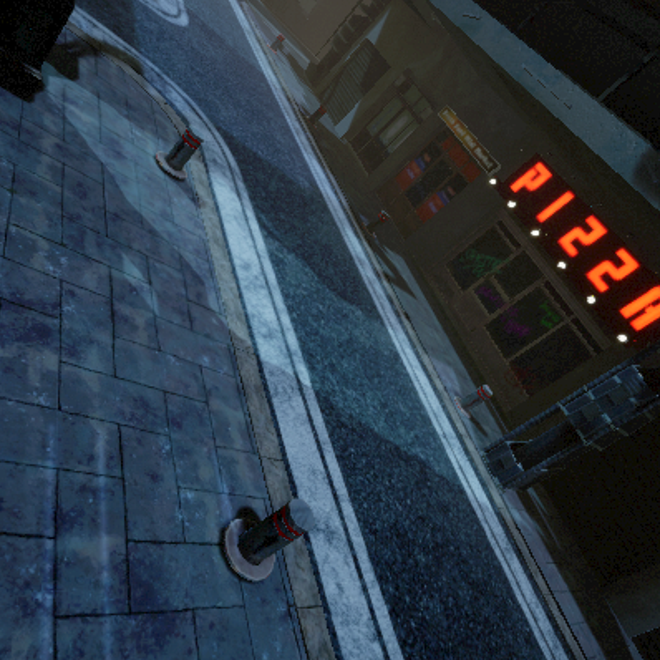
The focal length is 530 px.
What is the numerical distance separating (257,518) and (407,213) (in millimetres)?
11925

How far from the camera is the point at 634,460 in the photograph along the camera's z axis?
29.9 ft

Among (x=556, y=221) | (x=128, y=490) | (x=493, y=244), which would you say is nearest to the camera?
(x=128, y=490)

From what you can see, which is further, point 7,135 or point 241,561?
point 7,135

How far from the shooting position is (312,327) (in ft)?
22.9

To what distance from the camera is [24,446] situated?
3.03 meters

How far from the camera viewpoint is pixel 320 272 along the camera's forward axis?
851 cm

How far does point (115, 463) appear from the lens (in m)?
3.41

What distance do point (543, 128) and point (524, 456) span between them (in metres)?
6.91

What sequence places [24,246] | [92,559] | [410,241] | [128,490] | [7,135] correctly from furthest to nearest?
[410,241], [7,135], [24,246], [128,490], [92,559]

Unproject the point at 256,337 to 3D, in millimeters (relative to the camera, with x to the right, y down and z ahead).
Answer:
(-817, 91, 5821)

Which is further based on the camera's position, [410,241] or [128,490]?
[410,241]

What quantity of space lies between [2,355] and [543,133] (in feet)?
37.5

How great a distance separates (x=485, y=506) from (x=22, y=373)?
626 centimetres

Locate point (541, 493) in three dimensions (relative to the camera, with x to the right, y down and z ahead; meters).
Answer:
(3.83, 2.98, 9.59)

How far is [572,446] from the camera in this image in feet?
25.3

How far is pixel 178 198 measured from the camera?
649 cm

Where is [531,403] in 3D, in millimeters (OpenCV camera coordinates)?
(3961, 1472, 10498)

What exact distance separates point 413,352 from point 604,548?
4595 mm

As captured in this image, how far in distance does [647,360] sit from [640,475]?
1.99m

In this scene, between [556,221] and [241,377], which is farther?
[556,221]

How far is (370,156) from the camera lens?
16.9 meters

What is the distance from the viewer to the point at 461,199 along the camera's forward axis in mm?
13377
